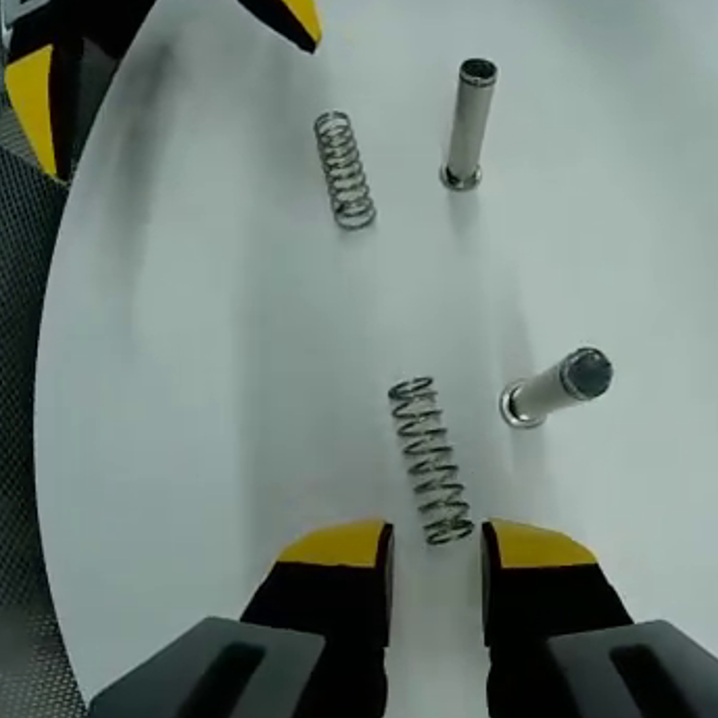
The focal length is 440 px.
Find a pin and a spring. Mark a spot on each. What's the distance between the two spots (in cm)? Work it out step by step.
Pin: at (556, 387), depth ≈ 9.5 cm
Spring: at (431, 458), depth ≈ 13.6 cm
Difference in the image plane ≈ 3.8 cm
Depth difference = 13.6 − 9.5 = 4.1 cm
Distance = √(difference in the image plane² + depth difference²) = √(3.8² + 4.1²) = 5.6 cm
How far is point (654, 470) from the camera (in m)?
0.137
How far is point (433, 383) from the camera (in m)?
0.145
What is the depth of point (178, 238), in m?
0.160
